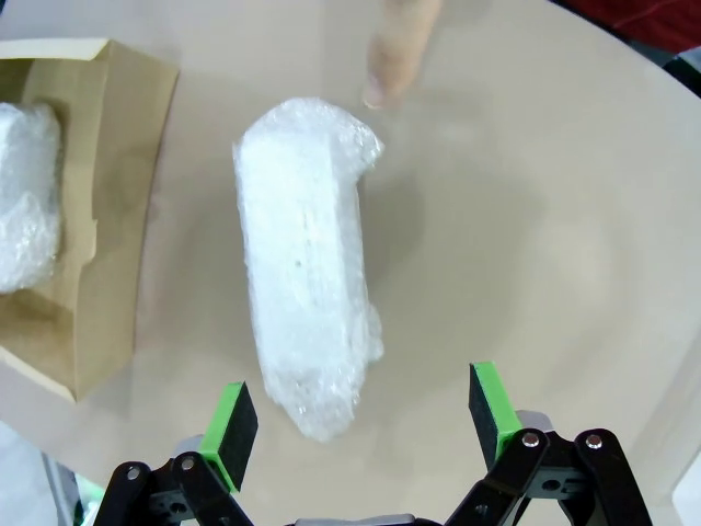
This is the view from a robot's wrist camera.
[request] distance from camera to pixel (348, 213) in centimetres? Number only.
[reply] 20.5
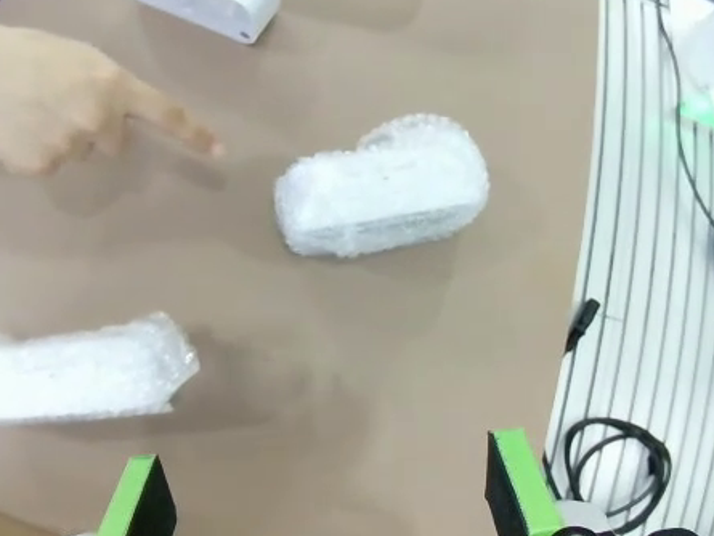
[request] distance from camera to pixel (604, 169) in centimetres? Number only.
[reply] 66.4
